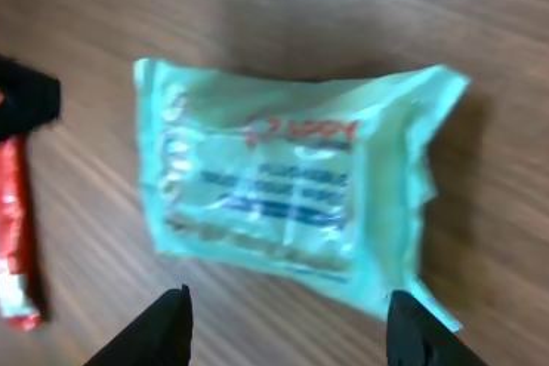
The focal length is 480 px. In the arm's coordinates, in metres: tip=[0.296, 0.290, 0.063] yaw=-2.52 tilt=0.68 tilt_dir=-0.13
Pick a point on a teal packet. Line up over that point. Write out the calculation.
Teal packet: at (287, 188)
Spot straight below the gripper: (379, 259)
Error right in the image: about -0.029 m
Error up in the image: about 0.020 m
Image right, in the arm's axes = (cos(yaw), sin(yaw)) = (cos(-2.52), sin(-2.52)) = (-0.813, -0.582)
Image up, in the arm's axes = (-sin(yaw), cos(yaw)) = (0.582, -0.813)
Move = error right * image right + error up * image up = -0.029 * (-0.813, -0.582) + 0.020 * (0.582, -0.813) = (0.035, 0.001) m
Target = tip + move = (0.296, 0.290) + (0.035, 0.001) = (0.331, 0.291) m
Distance to move = sqrt(0.035^2 + 0.001^2) = 0.035 m
Lined up before the move (within 0.02 m)? 0.035 >= 0.02, so no
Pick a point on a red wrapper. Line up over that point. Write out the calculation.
Red wrapper: at (15, 242)
Spot straight below the gripper: (379, 259)
Error right in the image: about -0.221 m
Error up in the image: about -0.023 m, after correcting for the viewing angle (in raw pixels, the point is above the landing spot)
Image right, in the arm's axes = (cos(yaw), sin(yaw)) = (cos(-2.52), sin(-2.52)) = (-0.813, -0.582)
Image up, in the arm's axes = (-sin(yaw), cos(yaw)) = (0.582, -0.813)
Move = error right * image right + error up * image up = -0.221 * (-0.813, -0.582) + (-0.023) * (0.582, -0.813) = (0.166, 0.147) m
Target = tip + move = (0.296, 0.290) + (0.166, 0.147) = (0.462, 0.437) m
Distance to move = sqrt(0.166^2 + 0.147^2) = 0.222 m
Lined up before the move (within 0.02 m)? 0.222 >= 0.02, so no
